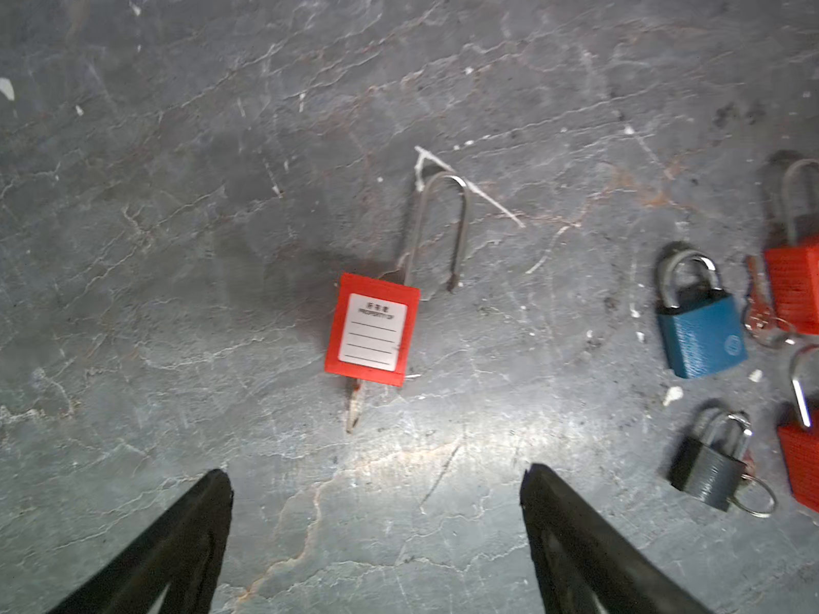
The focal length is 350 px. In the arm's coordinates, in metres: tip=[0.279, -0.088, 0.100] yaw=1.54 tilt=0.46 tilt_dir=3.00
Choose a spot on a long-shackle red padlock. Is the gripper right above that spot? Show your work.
Long-shackle red padlock: pixel (376, 305)
Going straight down, the gripper lands at: (363, 394)
Offset right in the image ≈ 0.005 m
Offset up in the image ≈ 0.045 m
Image right, in the arm's axes = (cos(yaw), sin(yaw)) = (cos(1.54), sin(1.54)) = (0.031, 1.000)
Image up, in the arm's axes = (-sin(yaw), cos(yaw)) = (-1.000, 0.031)
Move = offset right × image right + offset up × image up = 0.005 × (0.031, 1.000) + 0.045 × (-1.000, 0.031) = (-0.045, 0.006) m
New position = tip + move = (0.279, -0.088) + (-0.045, 0.006) = (0.234, -0.082) m
Length of the move = √((-0.045)² + 0.006²) = 0.045 m
Lined up (within 0.02 m)? 0.045 ≥ 0.02, so no
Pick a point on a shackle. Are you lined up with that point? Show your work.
Shackle: pixel (444, 174)
Going straight down, the gripper lands at: (363, 394)
Offset right in the image ≈ 0.042 m
Offset up in the image ≈ 0.107 m
Image right, in the arm's axes = (cos(yaw), sin(yaw)) = (cos(1.54), sin(1.54)) = (0.031, 1.000)
Image up, in the arm's axes = (-sin(yaw), cos(yaw)) = (-1.000, 0.031)
Move = offset right × image right + offset up × image up = 0.042 × (0.031, 1.000) + 0.107 × (-1.000, 0.031) = (-0.106, 0.045) m
New position = tip + move = (0.279, -0.088) + (-0.106, 0.045) = (0.173, -0.043) m
Length of the move = √((-0.106)² + 0.045²) = 0.115 m
Lined up (within 0.02 m)? 0.115 ≥ 0.02, so no
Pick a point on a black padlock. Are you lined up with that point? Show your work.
Black padlock: pixel (705, 474)
Going straight down, the gripper lands at: (363, 394)
Offset right in the image ≈ 0.185 m
Offset up in the image ≈ -0.042 m
Image right, in the arm's axes = (cos(yaw), sin(yaw)) = (cos(1.54), sin(1.54)) = (0.031, 1.000)
Image up, in the arm's axes = (-sin(yaw), cos(yaw)) = (-1.000, 0.031)
Move = offset right × image right + offset up × image up = 0.185 × (0.031, 1.000) + (-0.042) × (-1.000, 0.031) = (0.048, 0.184) m
New position = tip + move = (0.279, -0.088) + (0.048, 0.184) = (0.327, 0.096) m
Length of the move = √(0.048² + 0.184²) = 0.190 m
Lined up (within 0.02 m)? 0.190 ≥ 0.02, so no
